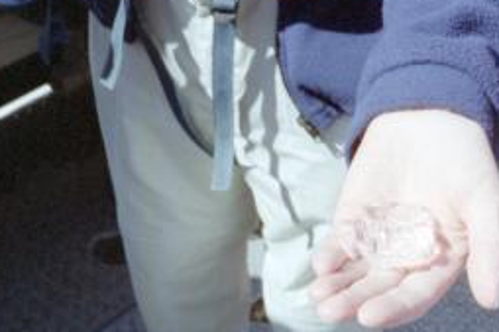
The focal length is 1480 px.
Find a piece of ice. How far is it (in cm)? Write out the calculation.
Position in the image: (391, 236)
Edge pixels: (338, 234), (437, 238)
Size in pixels = √((437 − 338)² + (238 − 234)²) = 99 px
Actual size ≈ 7.7 cm
Depth = focal length × actual size ÷ size in pixels = 1480 × 7.7 ÷ 99 = 115.1 cm
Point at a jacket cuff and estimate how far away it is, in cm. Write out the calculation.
Position in the image: (427, 99)
Edge pixels: (358, 99), (490, 103)
Size in pixels = √((490 − 358)² + (103 − 99)²) = 132 px
Actual size ≈ 10.2 cm
Depth = focal length × actual size ÷ size in pixels = 1480 × 10.2 ÷ 132 = 114.4 cm
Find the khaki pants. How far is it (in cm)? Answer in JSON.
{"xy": [221, 232], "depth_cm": 156.6}
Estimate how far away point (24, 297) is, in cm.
201.1
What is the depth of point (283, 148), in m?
1.401
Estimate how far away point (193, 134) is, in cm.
144.2
